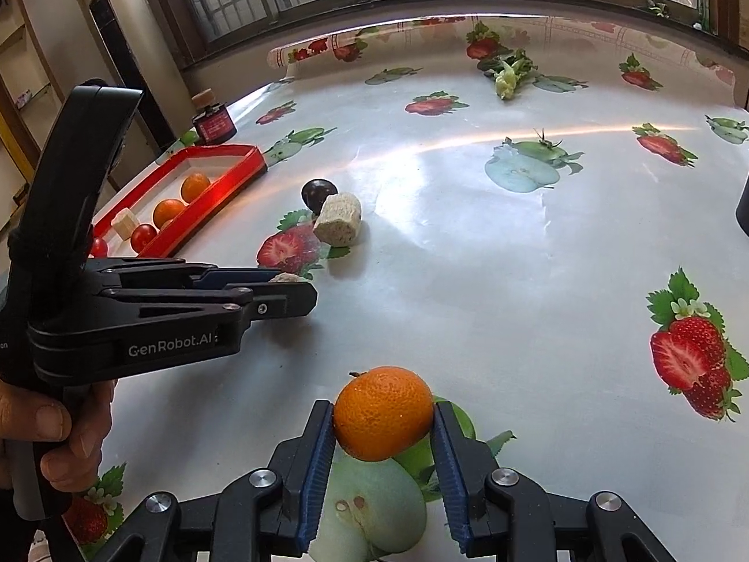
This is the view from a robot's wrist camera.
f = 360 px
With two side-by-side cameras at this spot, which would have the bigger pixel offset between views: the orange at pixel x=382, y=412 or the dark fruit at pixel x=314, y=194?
The orange.

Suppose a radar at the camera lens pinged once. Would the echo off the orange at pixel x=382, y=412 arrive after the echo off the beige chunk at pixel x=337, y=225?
No.

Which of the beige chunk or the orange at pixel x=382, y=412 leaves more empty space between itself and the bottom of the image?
The beige chunk.

